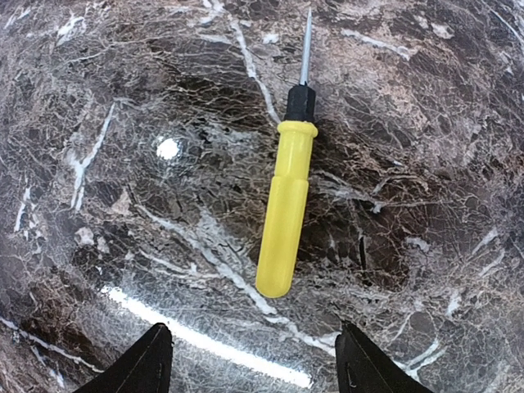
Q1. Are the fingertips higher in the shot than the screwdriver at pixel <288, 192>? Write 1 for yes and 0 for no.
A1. 0.

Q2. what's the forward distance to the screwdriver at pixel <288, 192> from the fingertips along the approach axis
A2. About 4.8cm.

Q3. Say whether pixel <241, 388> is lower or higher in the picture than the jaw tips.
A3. Lower.

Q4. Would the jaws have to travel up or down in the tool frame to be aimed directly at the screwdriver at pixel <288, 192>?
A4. Up.

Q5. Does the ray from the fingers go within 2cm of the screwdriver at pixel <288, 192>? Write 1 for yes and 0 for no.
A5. 0

